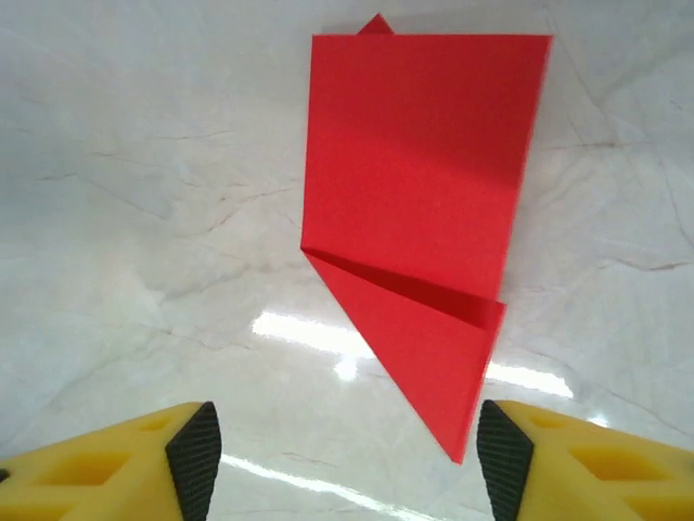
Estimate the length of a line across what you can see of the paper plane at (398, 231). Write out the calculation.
Real size ≈ 9.3 cm
Edges: (302, 215), (507, 250)
Apparent size = √((507 - 302)² + (250 - 215)²) = 208 px
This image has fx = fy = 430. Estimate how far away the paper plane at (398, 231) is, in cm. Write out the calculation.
Distance from the camera = focal length × real size / apparent size = 430 × 9.3 / 208 = 19.2 cm
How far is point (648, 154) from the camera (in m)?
0.160
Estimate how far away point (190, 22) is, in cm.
19.5
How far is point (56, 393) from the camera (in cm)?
28.4
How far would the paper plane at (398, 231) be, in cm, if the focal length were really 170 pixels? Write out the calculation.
Distance from the camera = focal length × real size / apparent size = 170 × 9.3 / 208 = 7.6 cm
